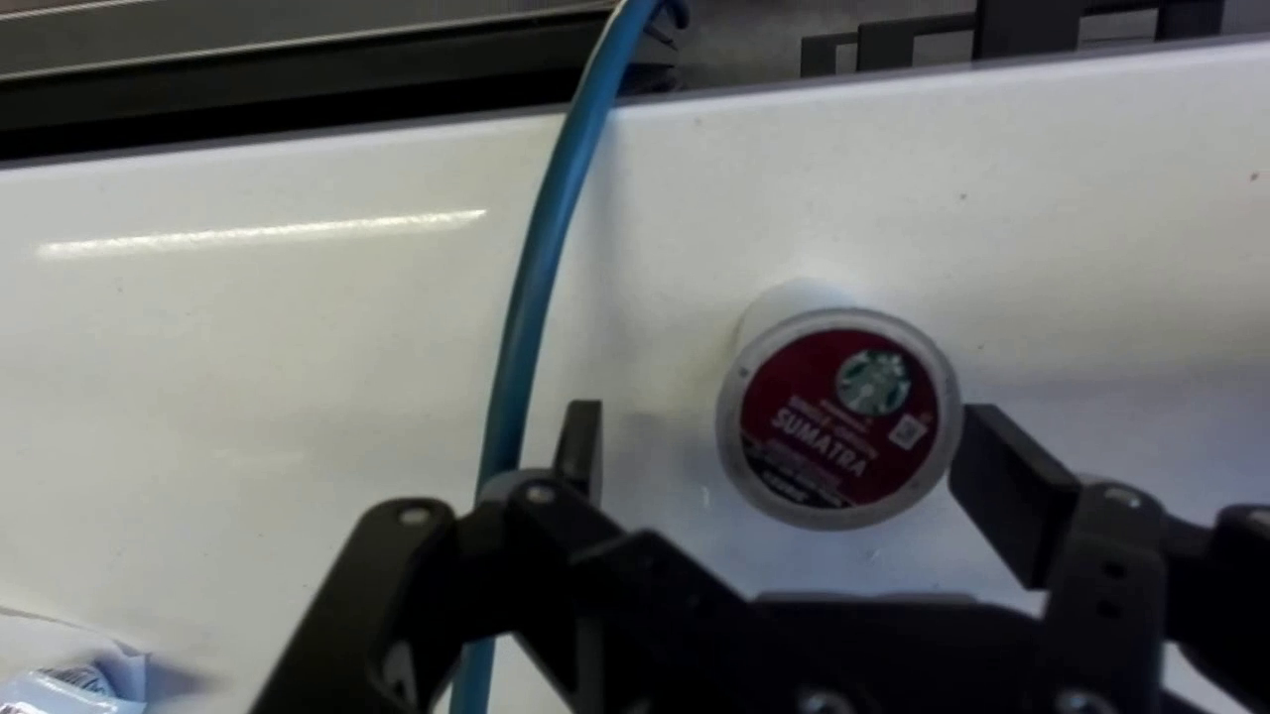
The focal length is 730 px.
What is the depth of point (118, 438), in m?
0.21
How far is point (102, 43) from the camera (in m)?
0.23
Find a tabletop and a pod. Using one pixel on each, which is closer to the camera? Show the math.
Tabletop: at (298, 366), depth ~ 19.9 cm
Pod: at (837, 420), depth ~ 14.7 cm
Depths: 14.7 < 19.9
Answer: pod
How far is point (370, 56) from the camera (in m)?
0.23
